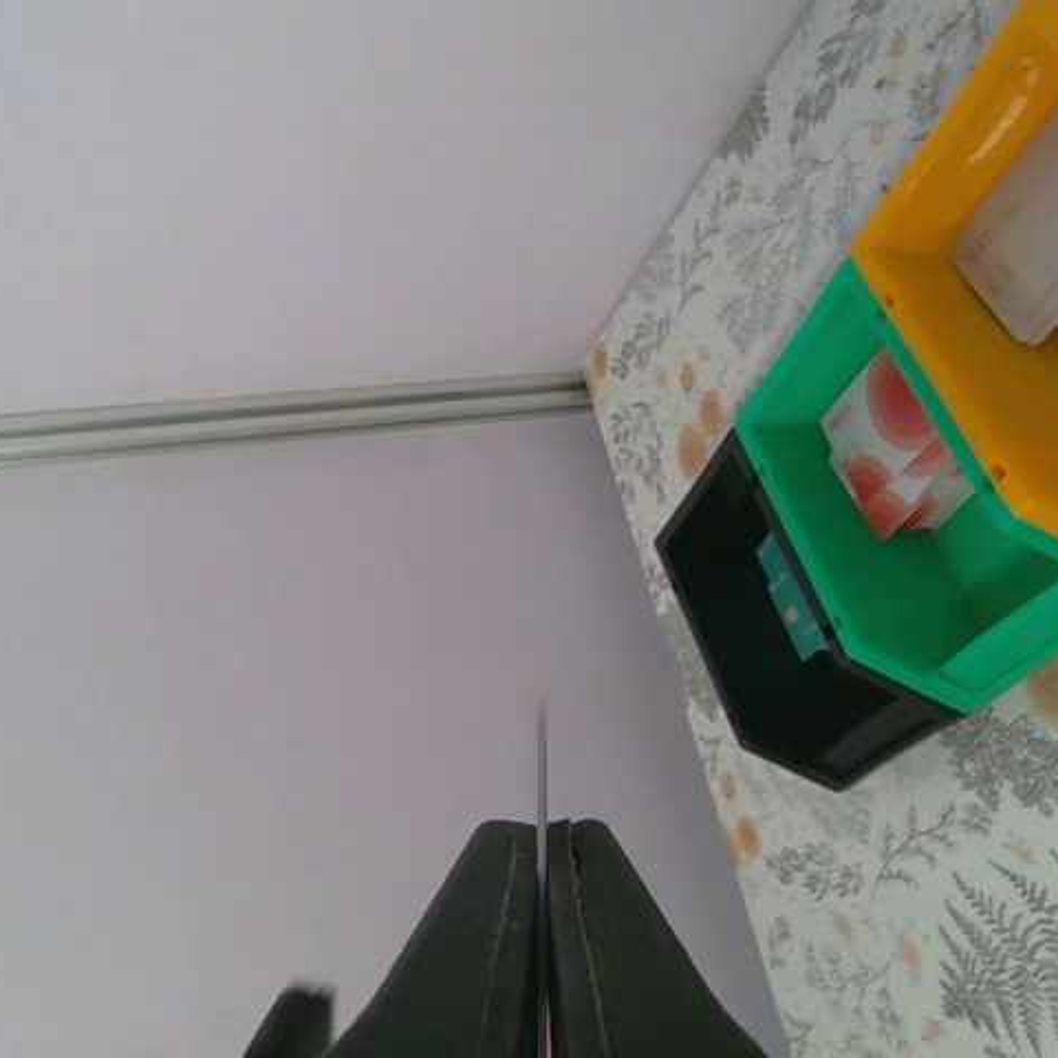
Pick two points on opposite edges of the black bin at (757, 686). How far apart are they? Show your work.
Real size ≈ 18.3 cm
Opposite edges: (675, 512), (878, 765)
Size in the image = √((878 − 675)² + (765 − 512)²) = 324 px
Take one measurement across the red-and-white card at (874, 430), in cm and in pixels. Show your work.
Real size ≈ 6.7 cm
Opposite edges: (849, 389), (918, 501)
Size in the image = √((918 − 849)² + (501 − 389)²) = 132 px
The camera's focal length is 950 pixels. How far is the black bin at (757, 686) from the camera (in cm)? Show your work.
Distance from the camera = focal length × real size ÷ size in the image = 950 × 18.3 ÷ 324 = 53.7 cm
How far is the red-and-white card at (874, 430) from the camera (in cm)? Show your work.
Distance from the camera = focal length × real size ÷ size in the image = 950 × 6.7 ÷ 132 = 48.2 cm
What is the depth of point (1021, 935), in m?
0.47
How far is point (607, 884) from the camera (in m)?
0.08
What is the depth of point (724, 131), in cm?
61.3
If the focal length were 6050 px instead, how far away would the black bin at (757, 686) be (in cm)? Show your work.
Distance from the camera = focal length × real size ÷ size in the image = 6050 × 18.3 ÷ 324 = 341.7 cm
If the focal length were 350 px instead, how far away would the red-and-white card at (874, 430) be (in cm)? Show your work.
Distance from the camera = focal length × real size ÷ size in the image = 350 × 6.7 ÷ 132 = 17.8 cm
